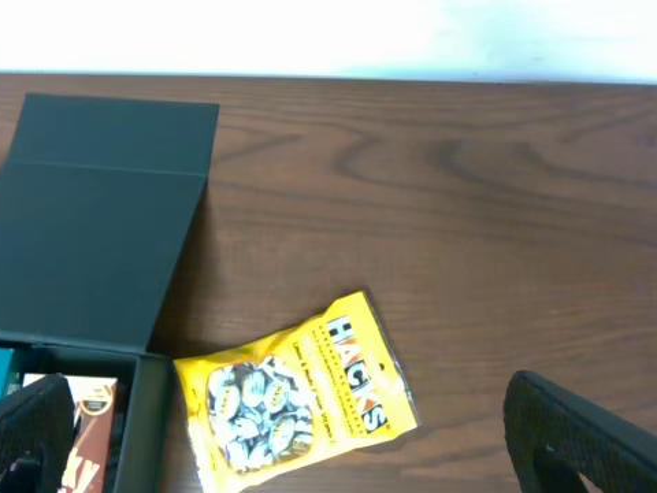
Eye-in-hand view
(1) How far off is point (448, 223) from whoever took this picture?
Solution: 40.6 cm.
(2) Tell me if point (572, 285) is beyond 20 cm from the camera. Return a boolean.
Solution: True
(3) How far into the scene is point (104, 240), counting from the camera?
Solution: 34.4 cm.
